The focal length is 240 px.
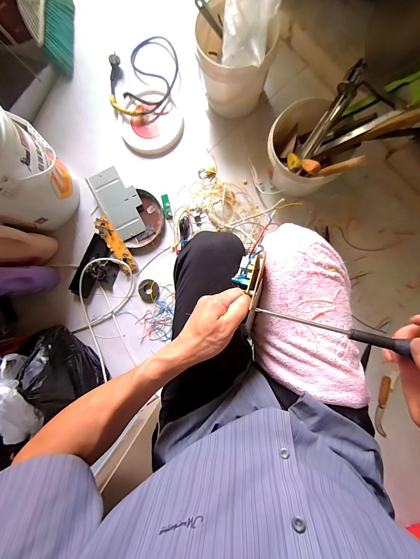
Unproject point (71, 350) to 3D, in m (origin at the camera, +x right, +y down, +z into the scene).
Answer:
(-0.424, 0.219, 0.735)

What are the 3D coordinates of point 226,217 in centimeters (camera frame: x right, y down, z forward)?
(5.5, -20.9, 80.2)

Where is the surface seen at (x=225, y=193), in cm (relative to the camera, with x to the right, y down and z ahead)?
(5.0, -28.1, 78.4)

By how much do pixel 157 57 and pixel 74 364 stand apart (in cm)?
107.4

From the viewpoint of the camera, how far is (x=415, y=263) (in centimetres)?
74.9

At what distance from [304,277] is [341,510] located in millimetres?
265

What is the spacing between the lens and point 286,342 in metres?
0.379

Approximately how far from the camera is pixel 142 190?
824 millimetres

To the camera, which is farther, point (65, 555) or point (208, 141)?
point (208, 141)

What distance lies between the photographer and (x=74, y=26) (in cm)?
87.6

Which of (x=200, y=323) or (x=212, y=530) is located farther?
(x=200, y=323)

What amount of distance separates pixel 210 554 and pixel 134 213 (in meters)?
0.816

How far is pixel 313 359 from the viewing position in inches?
14.02

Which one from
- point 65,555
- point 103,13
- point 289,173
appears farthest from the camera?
point 103,13

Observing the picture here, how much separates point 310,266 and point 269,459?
0.262 metres

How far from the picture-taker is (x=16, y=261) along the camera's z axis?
28.97 inches

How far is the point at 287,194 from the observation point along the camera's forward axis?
30.03 inches

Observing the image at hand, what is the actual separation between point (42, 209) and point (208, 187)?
52.4cm

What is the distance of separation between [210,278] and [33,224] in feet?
2.251

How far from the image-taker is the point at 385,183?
2.528ft

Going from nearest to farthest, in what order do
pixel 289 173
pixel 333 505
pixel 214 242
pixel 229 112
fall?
pixel 333 505
pixel 214 242
pixel 289 173
pixel 229 112

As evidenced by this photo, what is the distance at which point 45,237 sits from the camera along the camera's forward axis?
0.805 meters

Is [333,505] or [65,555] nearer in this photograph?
[65,555]
